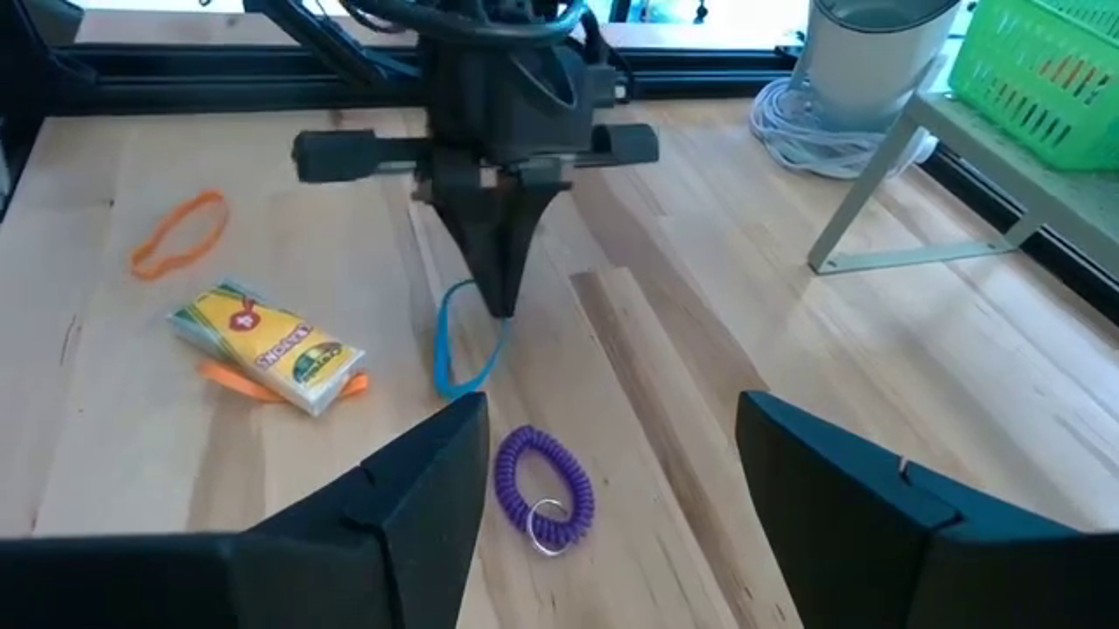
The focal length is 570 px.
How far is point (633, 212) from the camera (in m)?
0.43
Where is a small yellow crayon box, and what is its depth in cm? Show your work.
Position in the image: (271, 346)
Edges: (187, 303), (349, 389)
Size in pixels = √((349 − 187)² + (389 − 303)²) = 183 px
Physical size ≈ 9.8 cm
Distance from the camera = focal length × physical size ÷ size in pixels = 570 × 9.8 ÷ 183 = 30.5 cm
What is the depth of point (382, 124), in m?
0.46
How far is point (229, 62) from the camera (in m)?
0.45
